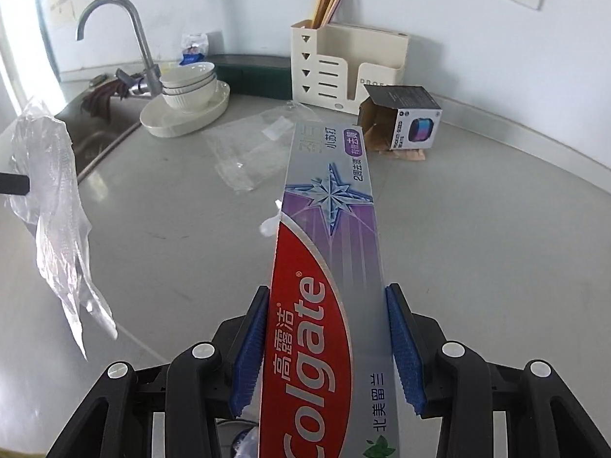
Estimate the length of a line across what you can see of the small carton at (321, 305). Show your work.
Physical size ~ 4.2 cm
Endpoints: (269, 305), (386, 305)
Apparent size = 386 - 269 = 117 px
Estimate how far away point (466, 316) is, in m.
0.310
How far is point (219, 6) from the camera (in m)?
0.535
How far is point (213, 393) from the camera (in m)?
0.062
